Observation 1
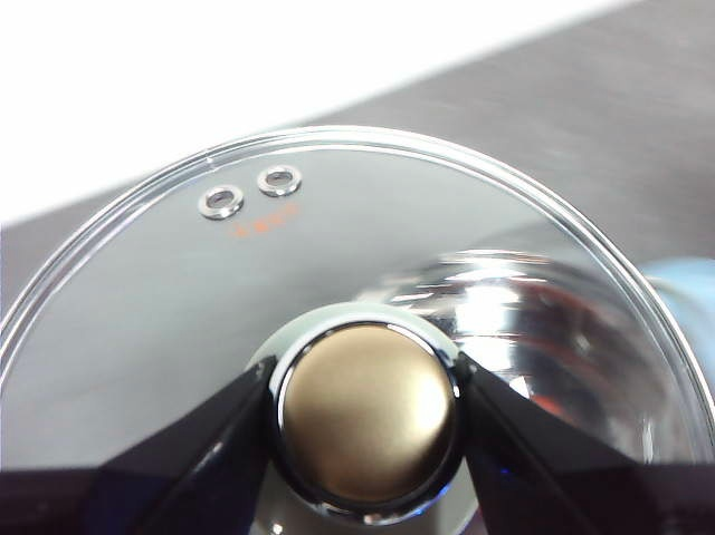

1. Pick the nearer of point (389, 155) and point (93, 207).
point (389, 155)
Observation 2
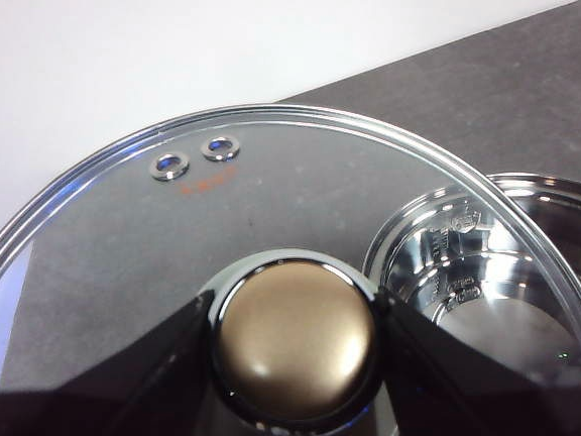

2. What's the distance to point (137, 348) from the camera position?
about 9.5 cm
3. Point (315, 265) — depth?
about 11.4 cm
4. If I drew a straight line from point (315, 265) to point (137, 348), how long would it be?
about 4.5 cm
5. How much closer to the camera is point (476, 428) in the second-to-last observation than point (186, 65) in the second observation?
64.4 cm
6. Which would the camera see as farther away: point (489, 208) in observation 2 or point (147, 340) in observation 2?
point (489, 208) in observation 2
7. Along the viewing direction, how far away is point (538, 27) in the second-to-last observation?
about 81.6 cm
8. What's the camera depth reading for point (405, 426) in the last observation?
about 10.2 cm
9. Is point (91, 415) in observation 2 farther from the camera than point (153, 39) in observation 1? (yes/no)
no
